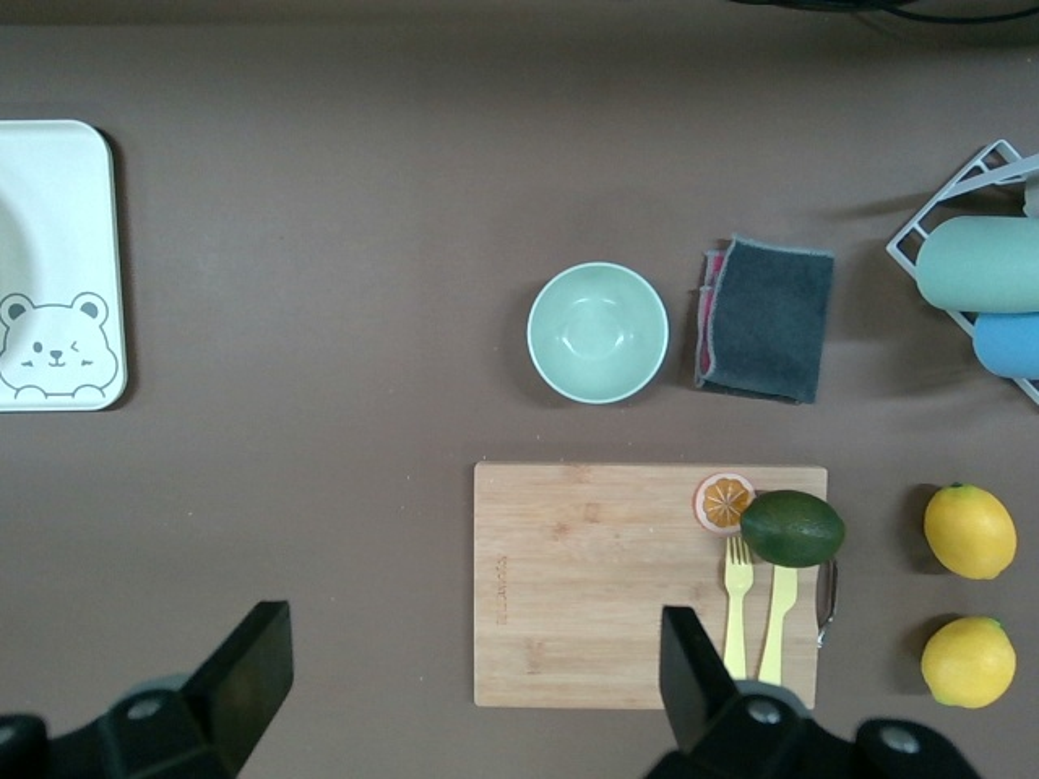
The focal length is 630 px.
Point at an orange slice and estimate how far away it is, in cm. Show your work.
Position in the image: (723, 495)
Opposite edges: (708, 529), (734, 474)
Size in pixels = sqrt((734 - 708)^2 + (529 - 474)^2) = 61 px
True size ≈ 5.7 cm
Depth = focal length * true size / size in pixels = 630 * 5.7 / 61 = 58.9 cm
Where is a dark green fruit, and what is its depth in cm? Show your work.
Position in the image: (791, 528)
Opposite edges: (741, 529), (844, 529)
Size in pixels = 844 - 741 = 103 px
True size ≈ 8.4 cm
Depth = focal length * true size / size in pixels = 630 * 8.4 / 103 = 51.4 cm
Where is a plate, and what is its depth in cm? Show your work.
Position in the image: (62, 344)
Opposite edges: (63, 120), (63, 409)
Size in pixels = 409 - 120 = 289 px
True size ≈ 26.8 cm
Depth = focal length * true size / size in pixels = 630 * 26.8 / 289 = 58.4 cm
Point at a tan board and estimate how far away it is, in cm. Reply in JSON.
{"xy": [586, 547], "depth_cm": 58.7}
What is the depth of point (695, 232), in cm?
57.6
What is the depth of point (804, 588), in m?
0.587
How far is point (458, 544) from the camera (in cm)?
60.3
